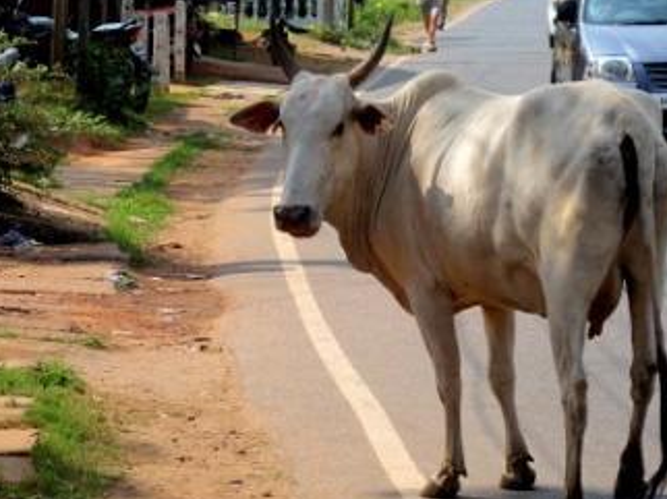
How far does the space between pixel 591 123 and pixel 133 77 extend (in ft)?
55.1

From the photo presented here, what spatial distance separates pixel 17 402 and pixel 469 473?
1.92 meters

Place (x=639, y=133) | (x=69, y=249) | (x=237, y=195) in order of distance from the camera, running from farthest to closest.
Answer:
(x=237, y=195) > (x=69, y=249) > (x=639, y=133)

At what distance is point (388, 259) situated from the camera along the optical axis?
28.1ft

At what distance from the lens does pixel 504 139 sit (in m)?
8.06

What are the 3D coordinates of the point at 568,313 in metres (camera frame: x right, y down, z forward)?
(0.76, 0.21, 7.56)

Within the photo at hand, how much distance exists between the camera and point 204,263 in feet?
49.3

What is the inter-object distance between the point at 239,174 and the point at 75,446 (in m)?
12.0

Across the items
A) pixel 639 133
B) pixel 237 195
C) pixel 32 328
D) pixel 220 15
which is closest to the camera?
pixel 639 133

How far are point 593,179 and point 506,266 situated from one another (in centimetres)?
57

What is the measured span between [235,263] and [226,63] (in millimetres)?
19969

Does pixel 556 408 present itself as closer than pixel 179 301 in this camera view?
Yes

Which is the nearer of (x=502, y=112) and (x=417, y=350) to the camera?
(x=502, y=112)

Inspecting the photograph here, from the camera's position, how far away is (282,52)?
8650 millimetres

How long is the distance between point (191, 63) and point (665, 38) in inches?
576

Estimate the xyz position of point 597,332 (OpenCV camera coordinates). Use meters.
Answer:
(0.92, 0.29, 8.15)

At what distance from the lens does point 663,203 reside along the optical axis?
791 centimetres

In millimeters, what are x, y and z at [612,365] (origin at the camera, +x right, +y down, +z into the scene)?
(1303, 543, 10980)

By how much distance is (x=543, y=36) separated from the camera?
4966 cm

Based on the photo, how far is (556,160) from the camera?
7.73m

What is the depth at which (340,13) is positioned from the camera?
165 feet

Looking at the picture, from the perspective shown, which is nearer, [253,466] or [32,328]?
[253,466]

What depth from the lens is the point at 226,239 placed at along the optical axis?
16.2 meters
